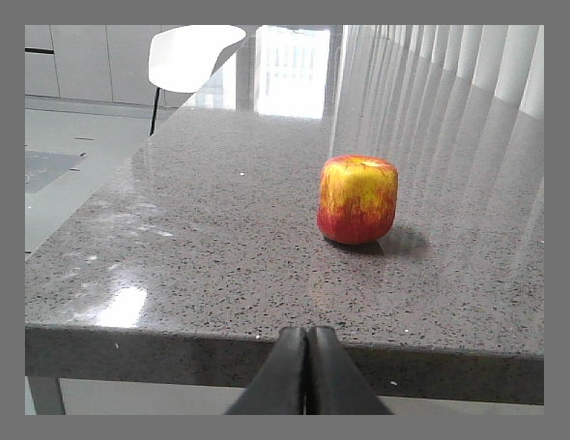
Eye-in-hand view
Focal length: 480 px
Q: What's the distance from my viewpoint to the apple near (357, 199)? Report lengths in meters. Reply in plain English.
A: The apple near (357, 199) appears at a camera distance of 0.362 meters.
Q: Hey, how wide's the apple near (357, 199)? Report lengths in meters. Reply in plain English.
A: The apple near (357, 199) is roughly 0.060 meters across.
